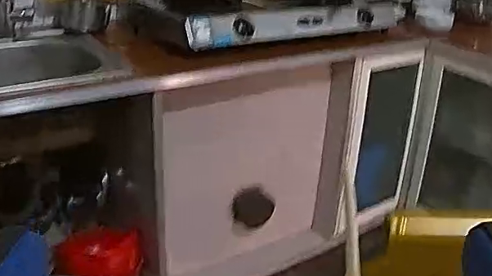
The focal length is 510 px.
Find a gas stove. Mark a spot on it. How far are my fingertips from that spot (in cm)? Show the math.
Where the fingertips would meet: pixel (250, 221), depth ≈ 13.1 cm
Gas stove: pixel (267, 16), depth ≈ 121.4 cm
Ahead = object depth - fingertip depth = 121.4 - 13.1 = 108.3 cm
Right of the fingertips ≈ 3.9 cm
Down from the fingertips ≈ -21.0 cm
Total distance = sqrt(ahead^2 + right^2 + down^2) = sqrt(108.3^2 + 3.9^2 + (-21.0)^2) = 110.4 cm
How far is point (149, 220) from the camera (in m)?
1.17
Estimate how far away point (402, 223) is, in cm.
28.4
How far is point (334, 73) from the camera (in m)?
1.39
